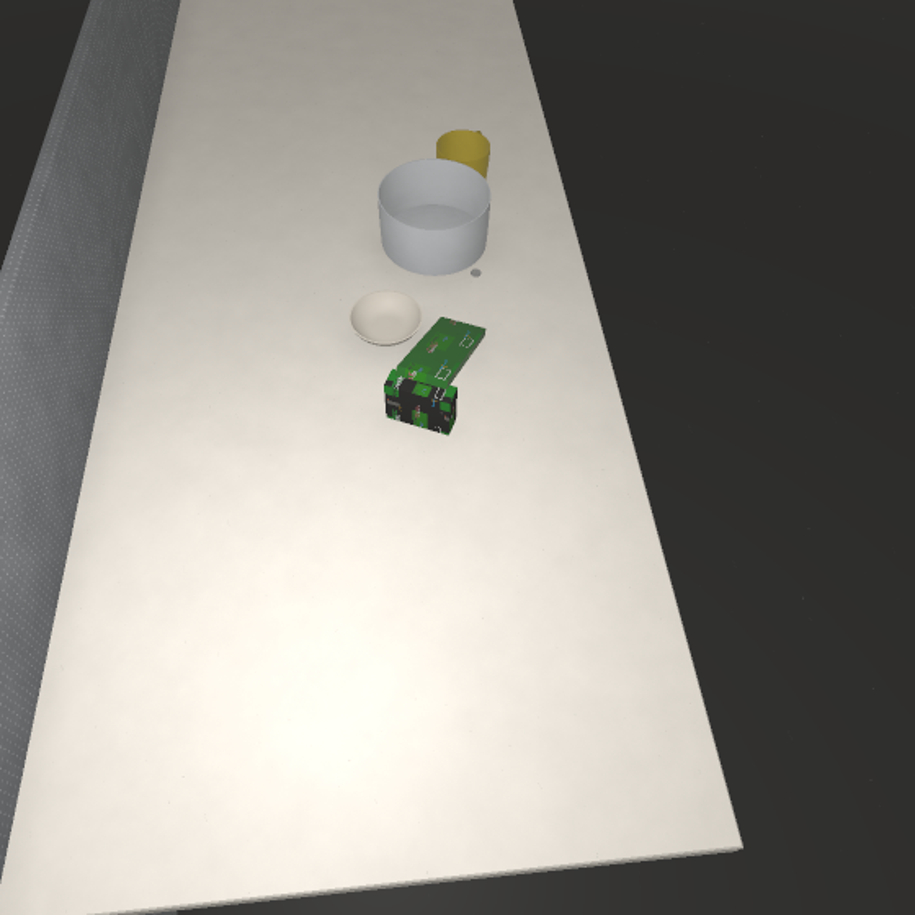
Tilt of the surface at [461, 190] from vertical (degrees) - 1 degree
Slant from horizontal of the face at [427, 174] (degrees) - 89 degrees
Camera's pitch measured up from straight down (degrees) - 34 degrees
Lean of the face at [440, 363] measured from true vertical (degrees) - 67 degrees
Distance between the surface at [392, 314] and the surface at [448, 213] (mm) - 273 millimeters
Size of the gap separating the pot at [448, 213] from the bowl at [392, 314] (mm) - 79 millimeters
